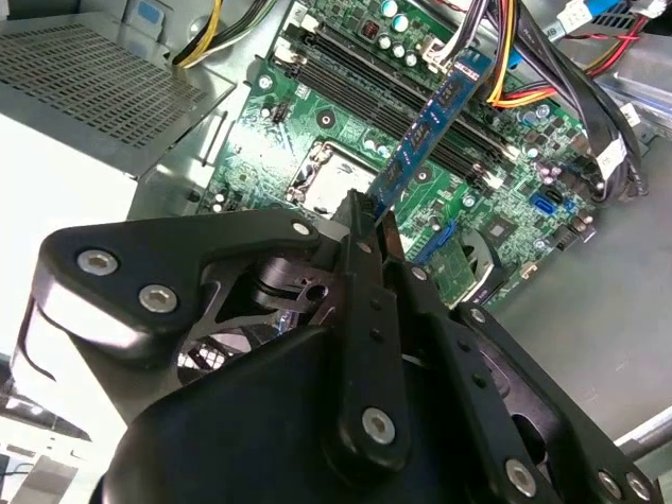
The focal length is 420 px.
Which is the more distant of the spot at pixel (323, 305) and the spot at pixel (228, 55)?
The spot at pixel (228, 55).
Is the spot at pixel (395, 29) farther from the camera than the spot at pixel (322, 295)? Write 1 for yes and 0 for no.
1
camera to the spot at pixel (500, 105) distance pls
Approx. 23.3 cm.
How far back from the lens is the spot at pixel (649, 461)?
Approx. 19.1 cm.
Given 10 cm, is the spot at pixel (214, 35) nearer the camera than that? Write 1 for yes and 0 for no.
0
